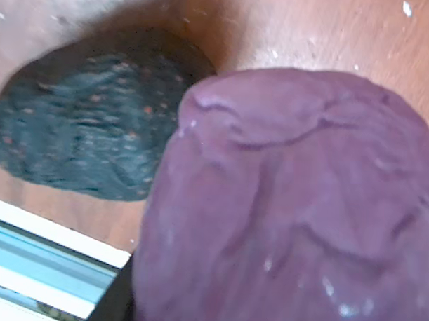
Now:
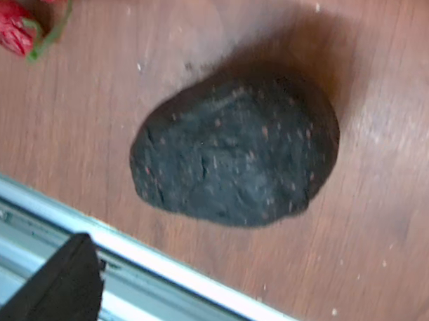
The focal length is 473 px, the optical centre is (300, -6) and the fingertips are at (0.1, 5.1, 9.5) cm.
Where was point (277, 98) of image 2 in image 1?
[164, 75]
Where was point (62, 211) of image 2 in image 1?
out of view
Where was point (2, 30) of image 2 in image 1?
out of view
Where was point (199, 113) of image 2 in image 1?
[74, 84]
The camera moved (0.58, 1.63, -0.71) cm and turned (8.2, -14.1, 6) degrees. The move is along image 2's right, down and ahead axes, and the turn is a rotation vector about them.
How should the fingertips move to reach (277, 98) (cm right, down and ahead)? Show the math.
In image 1: (164, 75)
Lens distortion: small
With the camera's turn undone = (164, 75) rotated by (-8.2, 14.1, -6) degrees = (294, 151)
Parallax in y = 151 - 98 = 53 px
Pixels from centre = 151 - (-6) = 157 px
Depth = (focal length * move down - pixels from centre * move ahead) / parallax = (473 * 1.63 - 157 * (-0.71)) / 53 = (770.99 - (-111.47)) / 53 = 882.46 / 53 = 16.7 cm
Right of the camera ~ -0.8 cm
Down from the camera ~ 3.4 cm
From the fingertips = (right, down, depth) - fingertips = (-0.8, 3.4, 16.7) - (0.1, 5.1, 9.5) = (-0.9, -1.7, 7.2) cm
Between the fingers? no
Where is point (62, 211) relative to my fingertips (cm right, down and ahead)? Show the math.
In image 1: out of view, so can't triangulate
Depth ~ 26.0 cm
Right of the camera ~ -13.1 cm
Down from the camera ~ 11.2 cm
From the fingertips = (right, down, depth) - fingertips = (-13.1, 11.2, 26.0) - (0.1, 5.1, 9.5) = (-13.2, 6.1, 16.5) cm
Between the fingers? no
